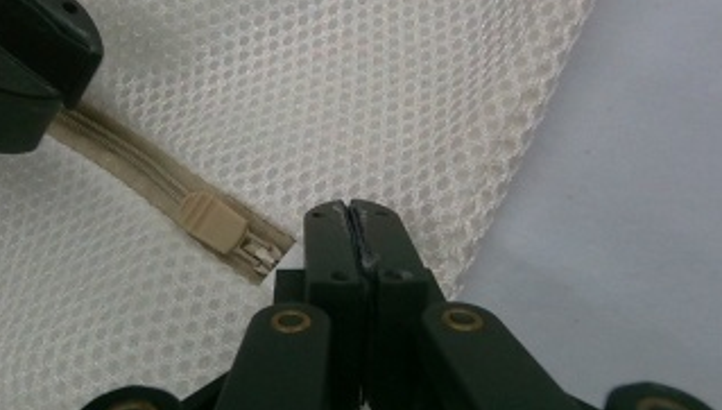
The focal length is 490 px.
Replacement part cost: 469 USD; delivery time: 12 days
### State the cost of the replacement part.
The replacement part costs 469 USD.

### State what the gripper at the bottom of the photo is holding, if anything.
Nothing, its jaws look closed and empty

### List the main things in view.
Mesh fabric, a zipper, black grippers, a pale surface

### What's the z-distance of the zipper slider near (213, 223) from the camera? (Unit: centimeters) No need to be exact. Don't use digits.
Ten centimetres.

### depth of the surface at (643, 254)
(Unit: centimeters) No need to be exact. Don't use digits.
Eleven centimetres.

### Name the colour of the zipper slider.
Tan

